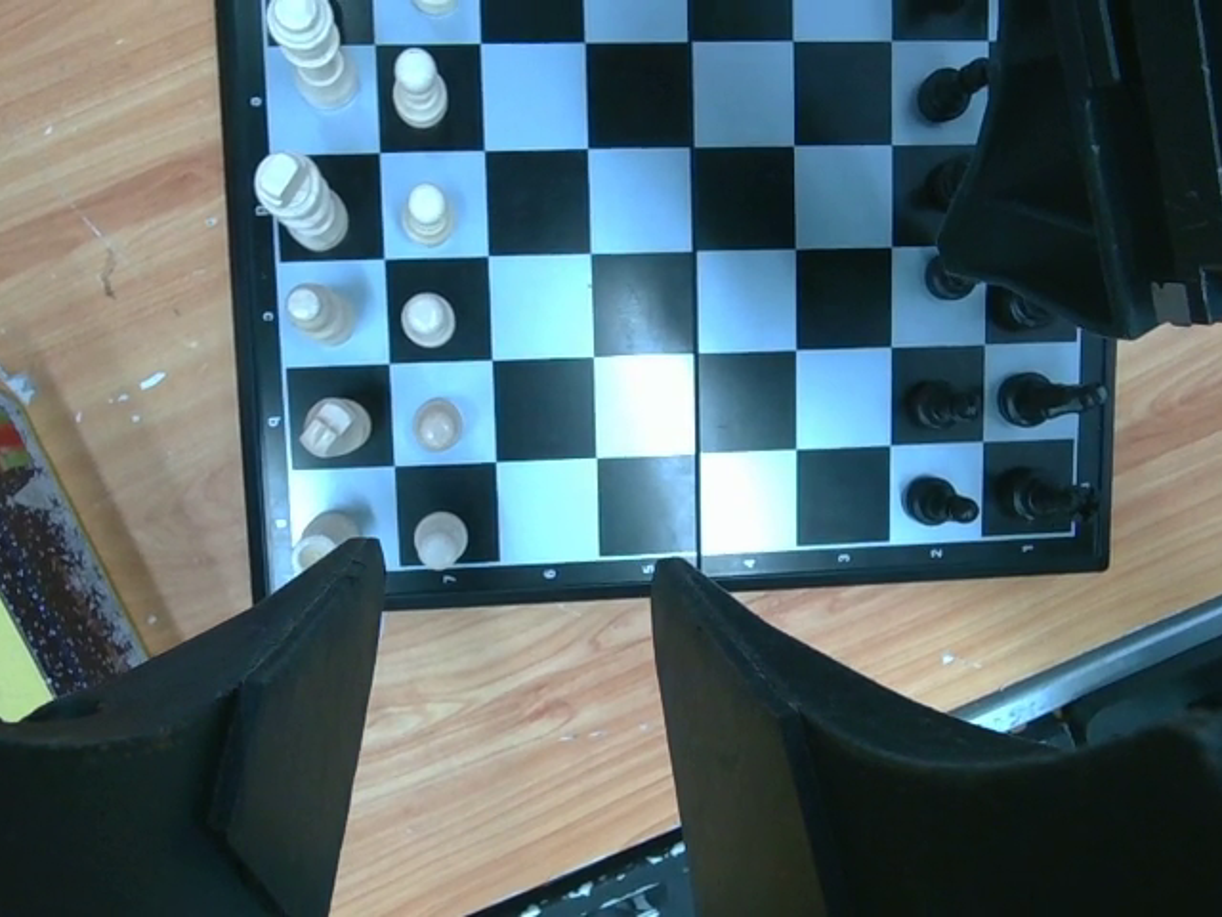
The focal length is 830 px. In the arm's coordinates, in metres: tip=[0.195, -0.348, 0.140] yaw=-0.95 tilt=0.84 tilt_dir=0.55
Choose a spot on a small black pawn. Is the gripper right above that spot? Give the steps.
Small black pawn: pixel (951, 85)
Spot straight below the gripper: (490, 512)
Offset right in the picture ≈ 0.137 m
Offset up in the picture ≈ 0.133 m
Picture right, in the arm's axes = (cos(yaw), sin(yaw)) = (cos(-0.95), sin(-0.95)) = (0.582, -0.813)
Picture up, in the arm's axes = (-sin(yaw), cos(yaw)) = (0.813, 0.582)
Move = offset right × picture right + offset up × picture up = 0.137 × (0.582, -0.813) + 0.133 × (0.813, 0.582) = (0.188, -0.034) m
Goal = tip + move = (0.195, -0.348) + (0.188, -0.034) = (0.383, -0.382) m
Length of the move = √(0.188² + (-0.034)²) = 0.191 m
Lined up (within 0.02 m)? 0.191 ≥ 0.02, so no
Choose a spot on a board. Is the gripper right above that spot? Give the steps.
Board: pixel (680, 151)
Spot straight below the gripper: (490, 512)
Offset right in the picture ≈ 0.057 m
Offset up in the picture ≈ 0.112 m
Picture right, in the arm's axes = (cos(yaw), sin(yaw)) = (cos(-0.95), sin(-0.95)) = (0.582, -0.813)
Picture up, in the arm's axes = (-sin(yaw), cos(yaw)) = (0.813, 0.582)
Move = offset right × picture right + offset up × picture up = 0.057 × (0.582, -0.813) + 0.112 × (0.813, 0.582) = (0.124, 0.019) m
Goal = tip + move = (0.195, -0.348) + (0.124, 0.019) = (0.319, -0.329) m
Length of the move = √(0.124² + 0.019²) = 0.125 m
Lined up (within 0.02 m)? 0.125 ≥ 0.02, so no
